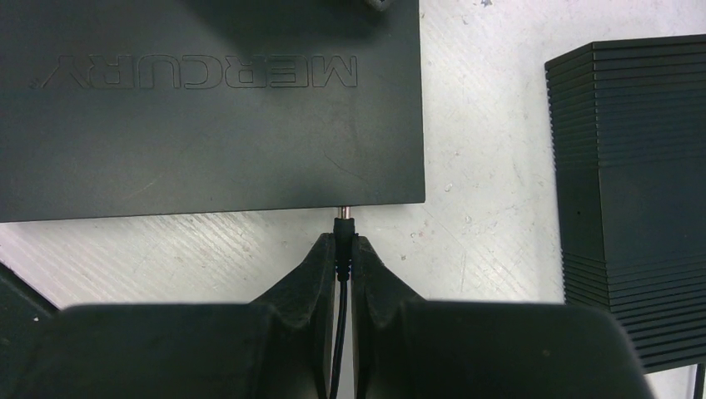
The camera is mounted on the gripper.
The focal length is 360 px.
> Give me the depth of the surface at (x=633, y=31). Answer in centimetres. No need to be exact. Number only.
17
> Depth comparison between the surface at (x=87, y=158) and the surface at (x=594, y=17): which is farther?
surface at (x=594, y=17)
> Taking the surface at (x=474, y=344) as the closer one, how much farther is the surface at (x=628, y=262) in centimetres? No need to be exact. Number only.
12
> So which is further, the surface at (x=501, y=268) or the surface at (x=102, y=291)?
surface at (x=501, y=268)
